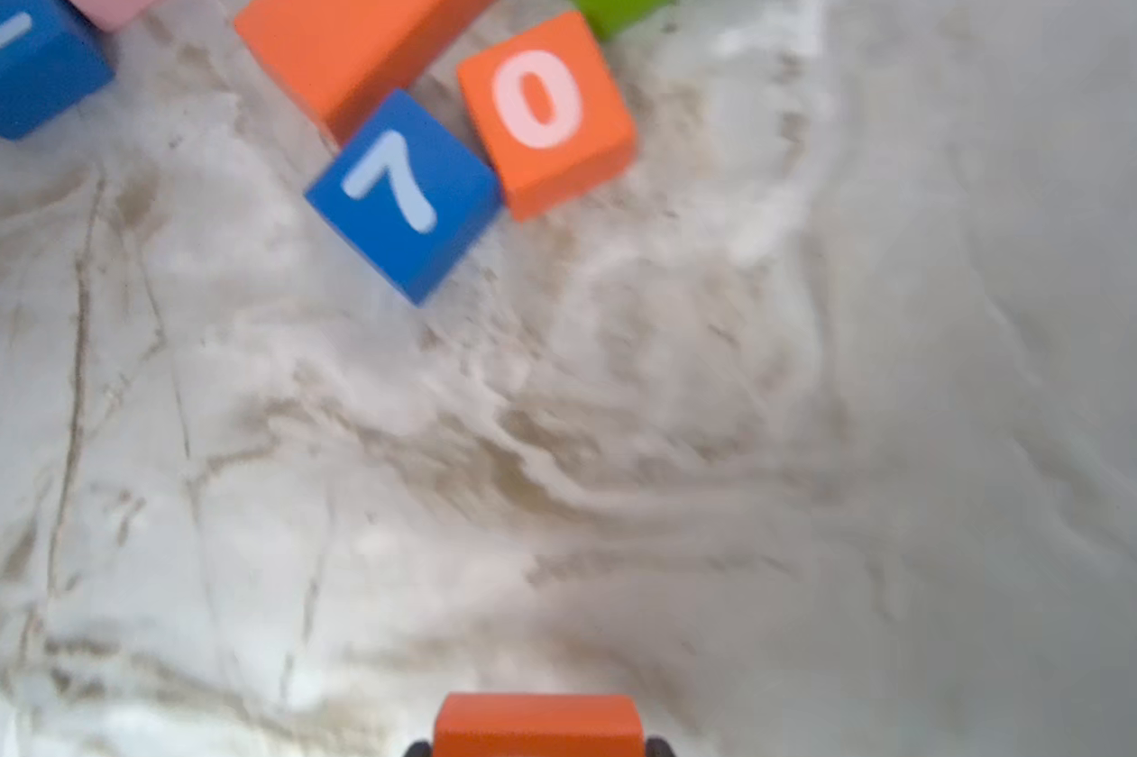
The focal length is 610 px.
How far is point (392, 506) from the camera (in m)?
0.133
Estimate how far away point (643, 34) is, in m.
0.141
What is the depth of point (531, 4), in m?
0.142
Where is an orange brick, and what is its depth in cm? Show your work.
Position in the image: (543, 95)
Edges: (484, 145), (615, 84)
Apparent span = sqrt((615 - 484)^2 + (145 - 84)^2) = 145 px
Actual span ≈ 2.9 cm
Distance from the camera = focal length * actual span / apparent span = 610 * 2.9 / 145 = 12.2 cm
